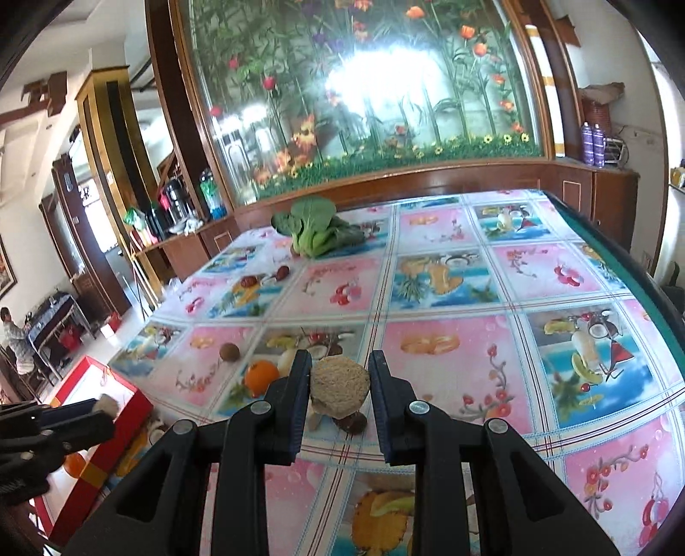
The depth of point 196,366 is 0.28 m.
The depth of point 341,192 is 1.22 m.
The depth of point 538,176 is 0.93 m.
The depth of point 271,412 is 0.08 m.
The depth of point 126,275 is 3.09 m.
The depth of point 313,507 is 0.13 m.
